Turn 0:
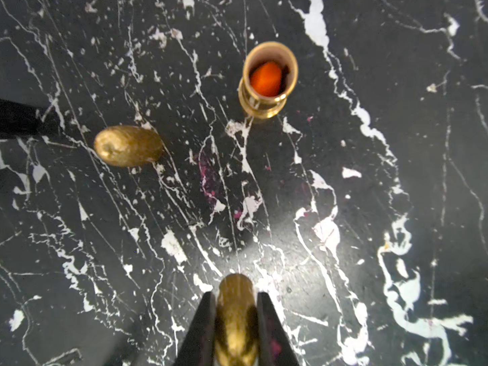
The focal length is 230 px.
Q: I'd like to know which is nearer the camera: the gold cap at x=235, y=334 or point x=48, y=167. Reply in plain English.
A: The nearer one is the gold cap at x=235, y=334.
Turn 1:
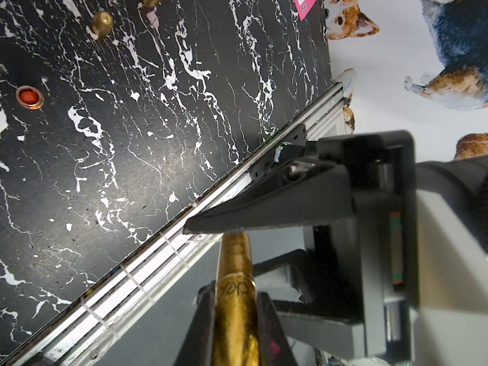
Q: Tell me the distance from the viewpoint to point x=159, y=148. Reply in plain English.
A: About 34 centimetres.
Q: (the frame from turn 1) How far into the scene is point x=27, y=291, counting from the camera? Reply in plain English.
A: About 27 centimetres.
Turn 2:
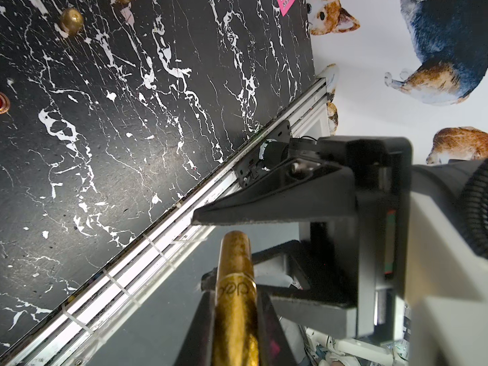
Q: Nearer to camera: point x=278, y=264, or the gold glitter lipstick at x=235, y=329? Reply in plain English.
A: The gold glitter lipstick at x=235, y=329 is closer to the camera.
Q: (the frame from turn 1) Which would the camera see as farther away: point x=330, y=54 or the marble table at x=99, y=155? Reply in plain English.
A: point x=330, y=54
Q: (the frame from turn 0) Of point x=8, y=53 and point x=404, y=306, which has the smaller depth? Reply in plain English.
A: Point x=8, y=53, by the look of it.
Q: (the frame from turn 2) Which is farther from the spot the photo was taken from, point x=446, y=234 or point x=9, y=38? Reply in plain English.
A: Looks like point x=9, y=38.
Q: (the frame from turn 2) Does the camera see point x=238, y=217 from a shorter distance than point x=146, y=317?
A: yes
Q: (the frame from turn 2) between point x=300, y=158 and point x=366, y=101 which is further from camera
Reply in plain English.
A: Point x=366, y=101 is the farther one.
